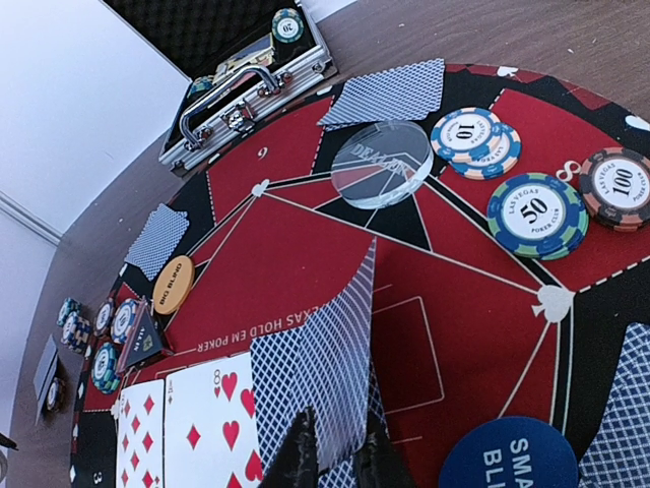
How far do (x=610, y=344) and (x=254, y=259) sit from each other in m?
0.191

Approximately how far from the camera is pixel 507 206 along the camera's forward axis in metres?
0.130

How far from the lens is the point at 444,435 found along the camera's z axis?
107 millimetres

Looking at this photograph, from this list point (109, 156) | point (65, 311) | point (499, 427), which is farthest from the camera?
point (109, 156)

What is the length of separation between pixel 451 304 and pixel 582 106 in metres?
0.131

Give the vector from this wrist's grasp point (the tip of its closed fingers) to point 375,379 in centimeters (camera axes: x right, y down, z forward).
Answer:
(1.7, 0.2, 4.0)

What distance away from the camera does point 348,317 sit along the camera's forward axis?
0.432 ft

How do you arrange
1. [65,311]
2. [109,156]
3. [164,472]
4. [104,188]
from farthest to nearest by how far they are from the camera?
[104,188] → [109,156] → [65,311] → [164,472]

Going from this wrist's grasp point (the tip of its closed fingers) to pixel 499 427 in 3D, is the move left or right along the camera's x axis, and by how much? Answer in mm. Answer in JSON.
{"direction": "right", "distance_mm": 56}

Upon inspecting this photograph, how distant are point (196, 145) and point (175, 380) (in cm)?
21.9

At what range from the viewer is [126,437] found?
0.186 meters

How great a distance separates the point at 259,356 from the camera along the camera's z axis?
166mm

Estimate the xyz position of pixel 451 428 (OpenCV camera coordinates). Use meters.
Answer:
(0.044, 0.068, 0.107)

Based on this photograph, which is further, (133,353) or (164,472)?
(133,353)

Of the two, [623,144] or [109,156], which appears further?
[109,156]

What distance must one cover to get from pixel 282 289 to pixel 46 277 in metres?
0.675

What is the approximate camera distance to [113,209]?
0.452 metres

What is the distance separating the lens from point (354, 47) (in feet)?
1.000

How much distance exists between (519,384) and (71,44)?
0.648m

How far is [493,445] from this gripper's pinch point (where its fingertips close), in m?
0.056

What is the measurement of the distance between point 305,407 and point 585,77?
235 mm

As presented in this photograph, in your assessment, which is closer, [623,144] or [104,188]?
[623,144]

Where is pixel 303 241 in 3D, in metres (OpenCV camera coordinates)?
(-0.015, 0.000, 0.196)

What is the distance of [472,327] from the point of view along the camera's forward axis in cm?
12.3

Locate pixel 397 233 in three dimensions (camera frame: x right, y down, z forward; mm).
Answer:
(33, -4, 165)

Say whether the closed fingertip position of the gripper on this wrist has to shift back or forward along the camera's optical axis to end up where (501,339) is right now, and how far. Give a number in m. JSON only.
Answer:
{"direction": "forward", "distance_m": 0.023}

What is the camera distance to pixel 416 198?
6.69 inches
